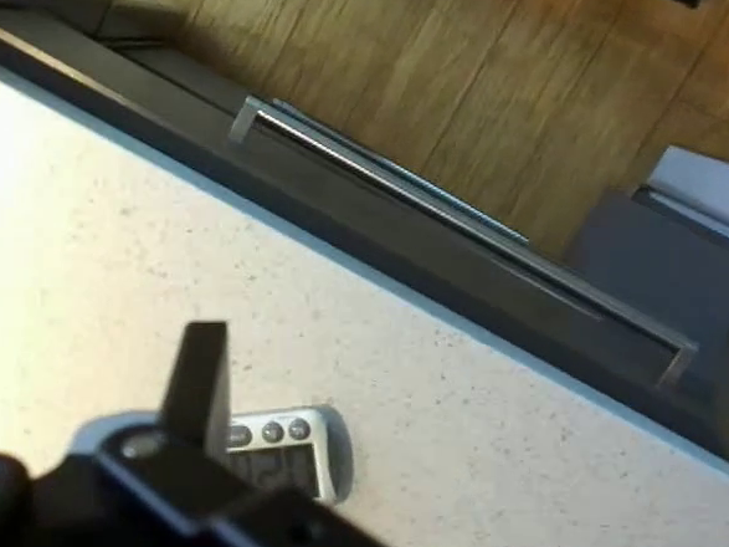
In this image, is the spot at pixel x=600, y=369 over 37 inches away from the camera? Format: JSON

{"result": false}

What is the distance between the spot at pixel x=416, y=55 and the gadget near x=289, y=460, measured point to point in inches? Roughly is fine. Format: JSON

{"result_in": 40}

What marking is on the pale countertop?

Small dark speckles

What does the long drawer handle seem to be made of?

Shiny metal

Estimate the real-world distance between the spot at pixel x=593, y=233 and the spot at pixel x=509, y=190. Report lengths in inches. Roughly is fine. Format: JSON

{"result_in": 6}

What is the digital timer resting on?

It is resting on a pale countertop above a dark drawer front.

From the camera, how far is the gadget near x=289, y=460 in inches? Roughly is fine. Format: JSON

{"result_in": 20}

